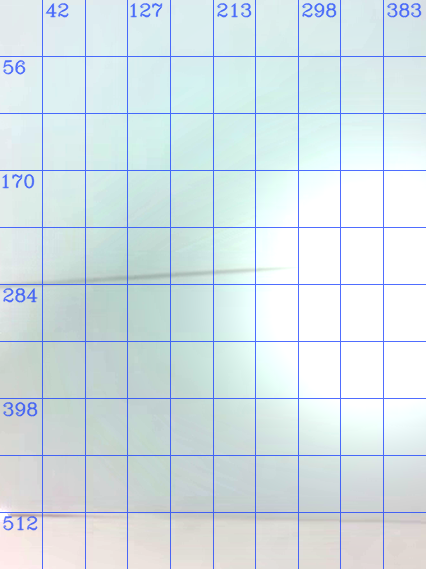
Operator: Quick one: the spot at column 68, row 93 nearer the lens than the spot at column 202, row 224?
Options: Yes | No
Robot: Yes
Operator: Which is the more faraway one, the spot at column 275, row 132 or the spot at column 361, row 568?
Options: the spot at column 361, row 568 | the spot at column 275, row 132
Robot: the spot at column 361, row 568
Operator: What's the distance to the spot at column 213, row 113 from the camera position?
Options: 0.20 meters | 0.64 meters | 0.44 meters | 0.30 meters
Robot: 0.44 meters
